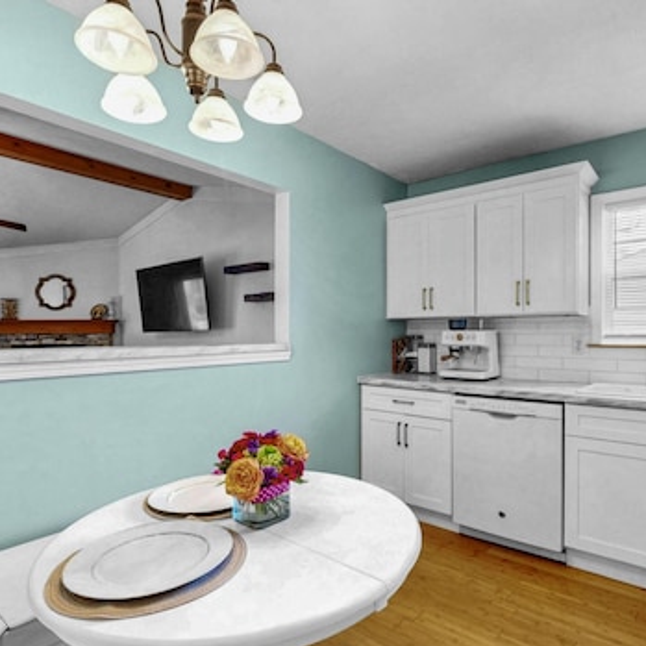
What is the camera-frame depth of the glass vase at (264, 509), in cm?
121.4
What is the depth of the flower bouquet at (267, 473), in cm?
121.1
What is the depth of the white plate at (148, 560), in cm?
100.4
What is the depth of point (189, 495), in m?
1.405
